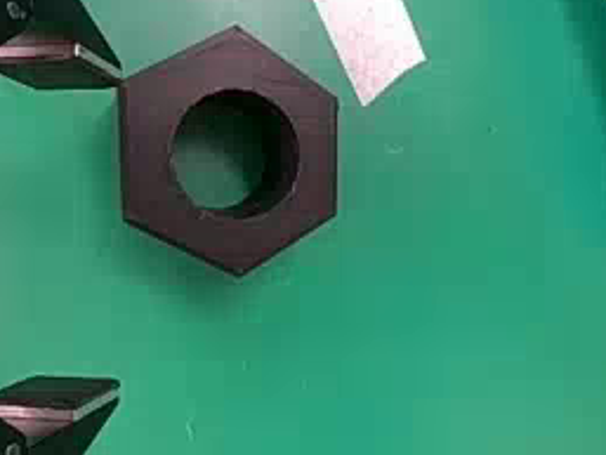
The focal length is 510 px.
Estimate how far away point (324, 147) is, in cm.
21.4
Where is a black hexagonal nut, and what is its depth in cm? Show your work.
Location: (229, 69)
Edges: (228, 29), (228, 272)
Apparent span = 272 − 29 = 243 px
Real span ≈ 9.3 cm
Distance = focal length × real span / apparent span = 510 × 9.3 / 243 = 19.5 cm
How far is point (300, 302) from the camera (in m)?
0.274
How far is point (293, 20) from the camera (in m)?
0.253
